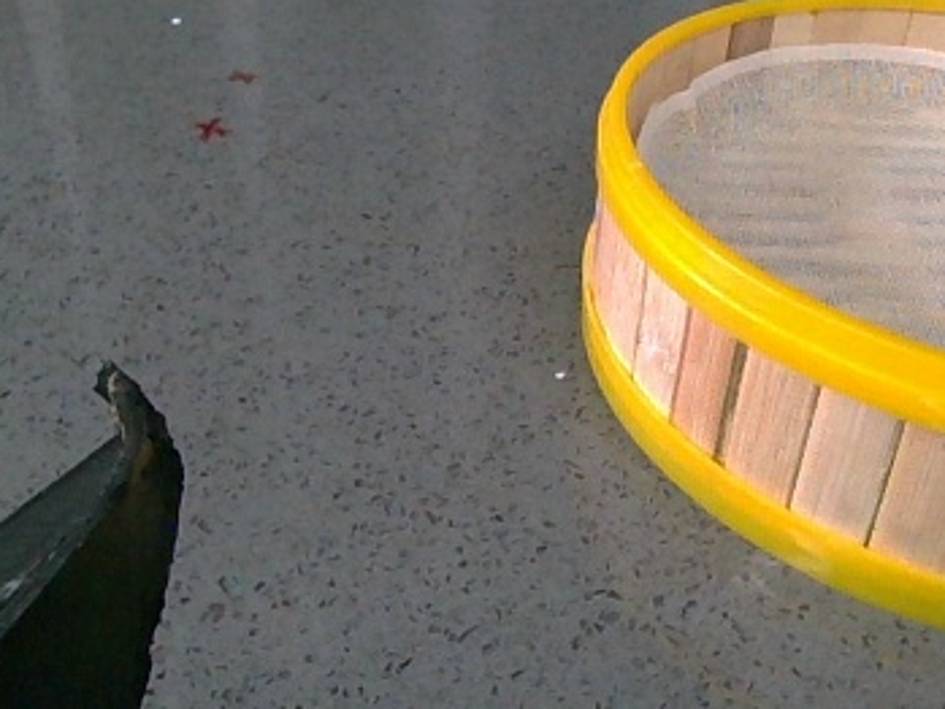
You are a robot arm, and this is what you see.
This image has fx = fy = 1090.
> How far does the hand have to reach forward to get level with the steamer basket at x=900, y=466? Report lengths in inches.
3
> Estimate the left/right move needed to align the gripper with the steamer basket. Report lengths in inches. Use signs: + is left.
-3
> From the hand camera, give the steamer basket's vertical offset from the gripper centerline. Report lengths in inches. Positive means down.
+3
